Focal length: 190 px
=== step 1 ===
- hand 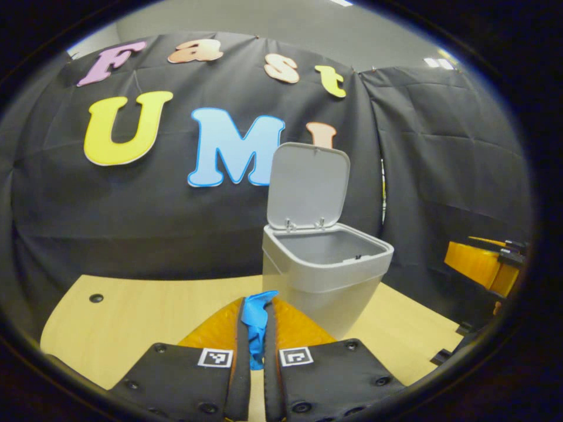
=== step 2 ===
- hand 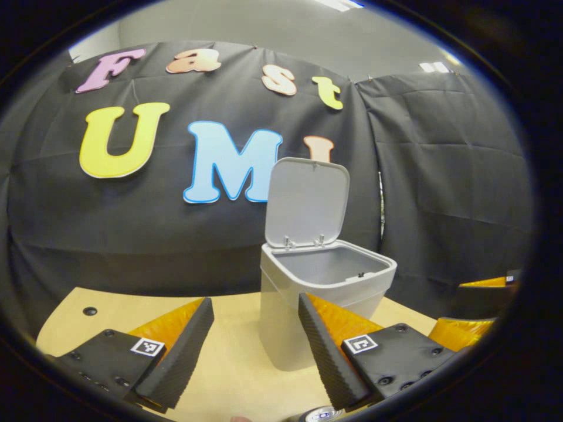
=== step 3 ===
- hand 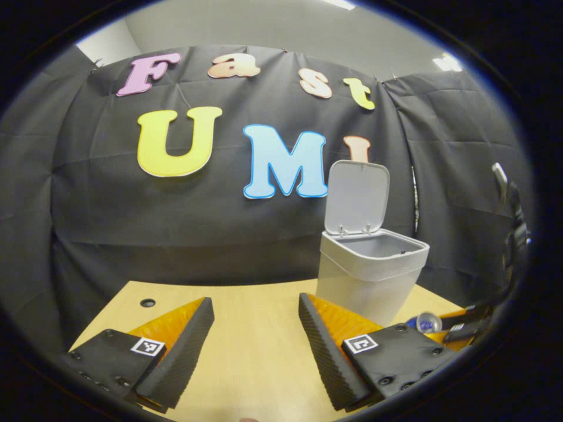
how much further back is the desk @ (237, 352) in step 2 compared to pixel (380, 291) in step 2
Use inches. 2.9 inches
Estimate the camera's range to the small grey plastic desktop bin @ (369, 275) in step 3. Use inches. 11.7 inches
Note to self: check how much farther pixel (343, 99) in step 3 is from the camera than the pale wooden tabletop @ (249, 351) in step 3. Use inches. 17.9 inches
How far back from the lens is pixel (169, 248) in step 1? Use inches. 22.8 inches
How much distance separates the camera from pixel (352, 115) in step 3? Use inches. 32.1 inches
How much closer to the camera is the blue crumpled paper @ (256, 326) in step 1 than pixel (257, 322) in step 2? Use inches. 14.9 inches
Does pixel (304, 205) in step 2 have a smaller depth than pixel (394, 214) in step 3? Yep
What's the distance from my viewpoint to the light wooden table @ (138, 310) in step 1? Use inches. 13.8 inches
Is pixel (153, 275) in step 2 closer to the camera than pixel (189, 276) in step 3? Yep
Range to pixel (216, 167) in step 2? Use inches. 23.8 inches
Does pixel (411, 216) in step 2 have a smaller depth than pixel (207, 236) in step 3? Nope
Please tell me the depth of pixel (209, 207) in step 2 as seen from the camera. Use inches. 23.5 inches
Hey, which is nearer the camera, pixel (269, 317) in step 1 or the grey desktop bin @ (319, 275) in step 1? Pixel (269, 317) in step 1
